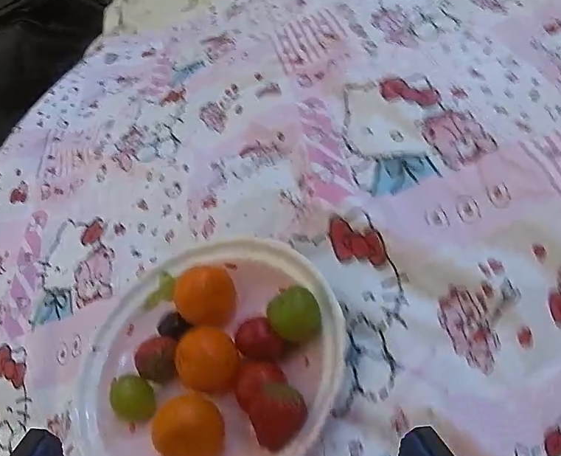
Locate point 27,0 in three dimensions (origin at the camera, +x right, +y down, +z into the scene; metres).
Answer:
(-0.605, -0.611, 0.922)

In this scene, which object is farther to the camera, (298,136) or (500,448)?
(298,136)

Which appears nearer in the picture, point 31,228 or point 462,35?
point 462,35

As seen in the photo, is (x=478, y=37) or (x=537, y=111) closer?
(x=537, y=111)

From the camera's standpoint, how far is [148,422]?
0.925 feet

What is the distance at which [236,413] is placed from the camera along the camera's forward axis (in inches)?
10.38

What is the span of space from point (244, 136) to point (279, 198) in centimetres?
11.1

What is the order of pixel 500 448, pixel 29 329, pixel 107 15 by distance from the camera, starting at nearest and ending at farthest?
pixel 500 448 → pixel 29 329 → pixel 107 15

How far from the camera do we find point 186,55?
24.29 inches

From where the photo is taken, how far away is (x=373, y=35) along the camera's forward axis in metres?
0.44

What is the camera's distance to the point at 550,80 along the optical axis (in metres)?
0.30

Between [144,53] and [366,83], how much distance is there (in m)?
0.48

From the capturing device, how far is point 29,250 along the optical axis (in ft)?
1.43

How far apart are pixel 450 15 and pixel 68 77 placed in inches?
22.17

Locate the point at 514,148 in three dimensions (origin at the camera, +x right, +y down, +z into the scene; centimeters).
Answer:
(15.9, -5.9, 27.9)

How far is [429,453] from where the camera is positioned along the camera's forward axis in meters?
0.09

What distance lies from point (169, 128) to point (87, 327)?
250mm

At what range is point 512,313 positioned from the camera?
225 millimetres

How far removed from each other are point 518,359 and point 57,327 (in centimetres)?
36.2

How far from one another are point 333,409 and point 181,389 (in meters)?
0.11

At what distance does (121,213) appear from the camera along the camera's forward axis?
422 mm

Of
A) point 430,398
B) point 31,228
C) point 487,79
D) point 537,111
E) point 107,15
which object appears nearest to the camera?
point 430,398

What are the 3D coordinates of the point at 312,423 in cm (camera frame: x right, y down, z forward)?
(1.8, 10.0, 21.9)
